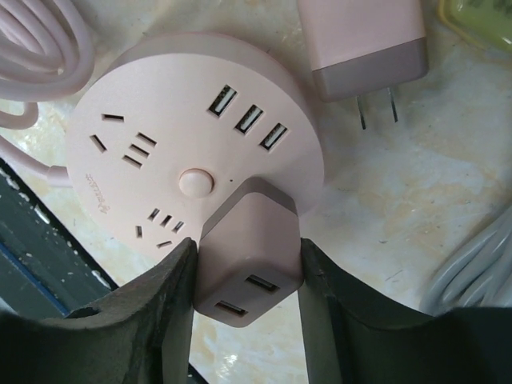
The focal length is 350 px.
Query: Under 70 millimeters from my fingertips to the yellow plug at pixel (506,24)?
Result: Nope.
